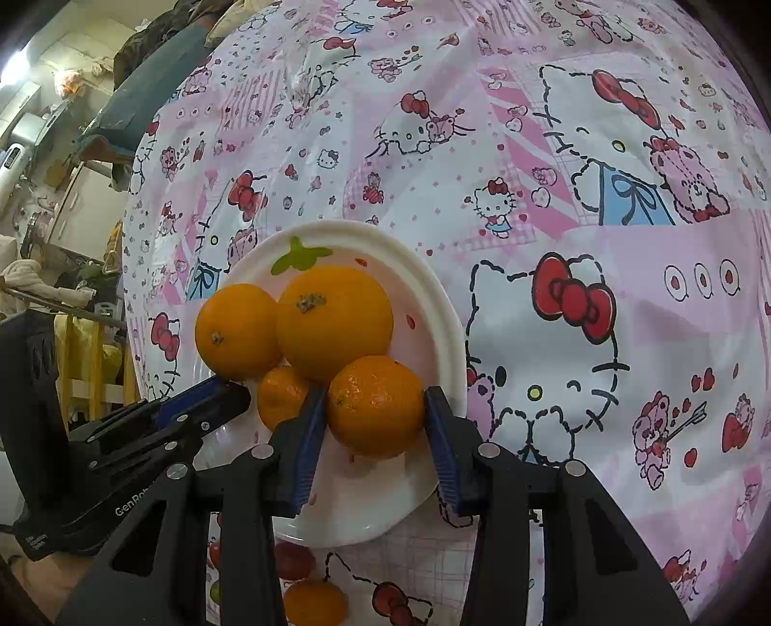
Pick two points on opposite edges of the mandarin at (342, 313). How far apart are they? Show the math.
Physical size: about 5.9 cm
Opposite edges: (280, 344), (385, 292)
Size in the image = sqrt((385 - 280)^2 + (344 - 292)^2) = 117 px
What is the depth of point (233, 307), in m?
0.16
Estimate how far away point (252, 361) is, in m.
0.17
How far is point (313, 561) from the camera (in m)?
0.15
